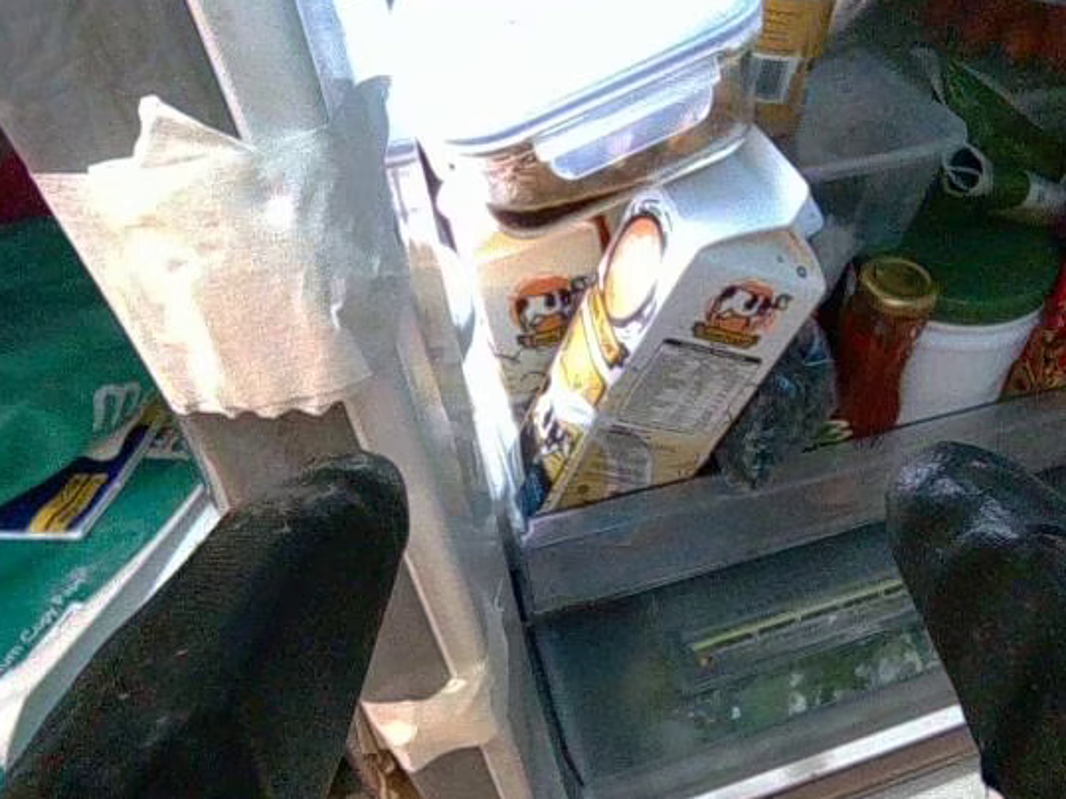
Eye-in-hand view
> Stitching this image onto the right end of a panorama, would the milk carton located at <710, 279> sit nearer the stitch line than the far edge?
no
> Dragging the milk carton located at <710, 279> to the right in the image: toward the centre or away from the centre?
away from the centre
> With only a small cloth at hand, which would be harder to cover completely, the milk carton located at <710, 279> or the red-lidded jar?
the milk carton
